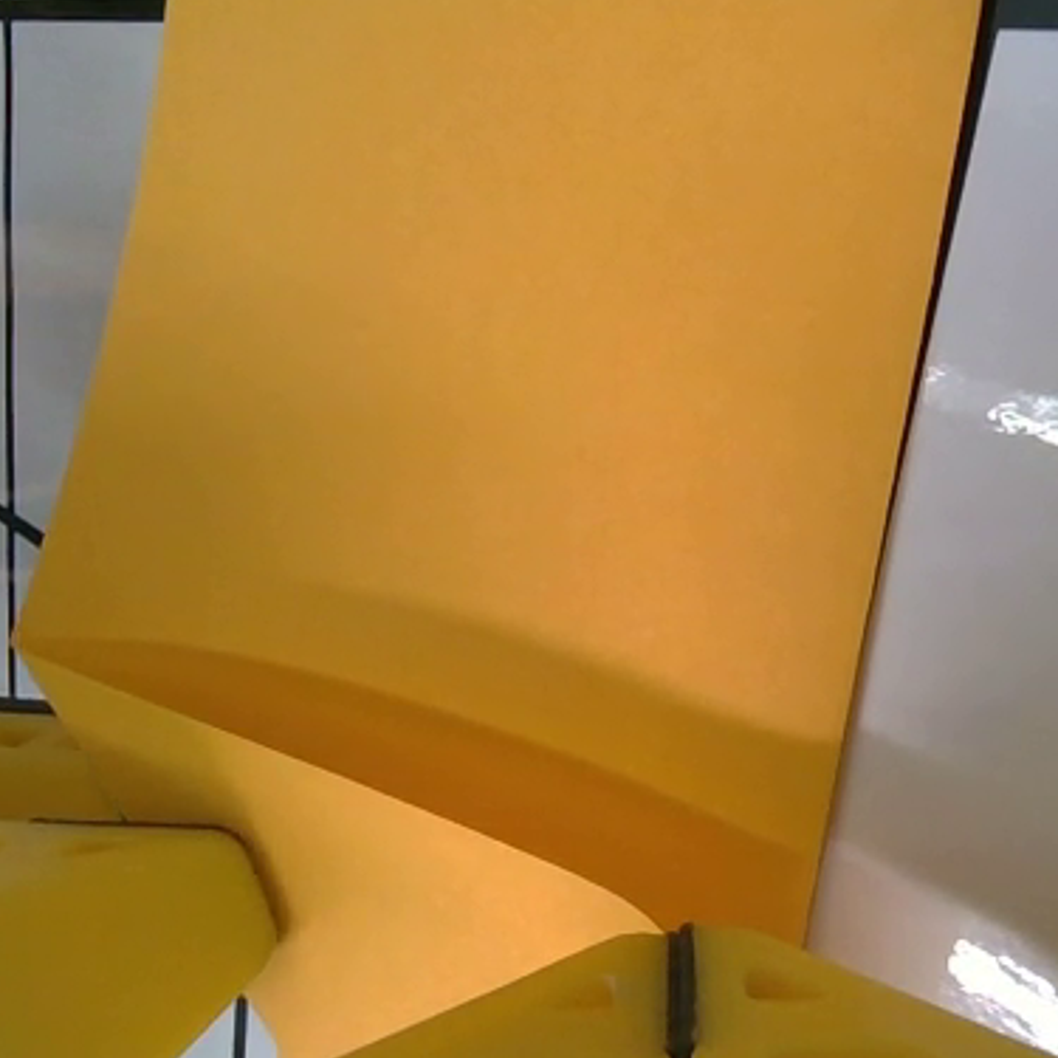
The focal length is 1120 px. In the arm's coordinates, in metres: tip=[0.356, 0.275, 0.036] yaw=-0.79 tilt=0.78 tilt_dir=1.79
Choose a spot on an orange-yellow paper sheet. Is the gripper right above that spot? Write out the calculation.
Orange-yellow paper sheet: at (481, 483)
Going straight down, the gripper lands at: (837, 908)
Error right in the picture ≈ -0.043 m
Error up in the picture ≈ 0.043 m
Picture right, in the arm's axes = (cos(yaw), sin(yaw)) = (cos(-0.79), sin(-0.79)) = (0.704, -0.710)
Picture up, in the arm's axes = (-sin(yaw), cos(yaw)) = (0.710, 0.704)
Move = error right × picture right + error up × picture up = -0.043 × (0.704, -0.710) + 0.043 × (0.710, 0.704) = (0.000, 0.061) m
Goal = tip + move = (0.356, 0.275) + (0.000, 0.061) = (0.356, 0.336) m
Distance to move = √(0.000² + 0.061²) = 0.061 m
Lined up (within 0.02 m)? 0.061 ≥ 0.02, so no
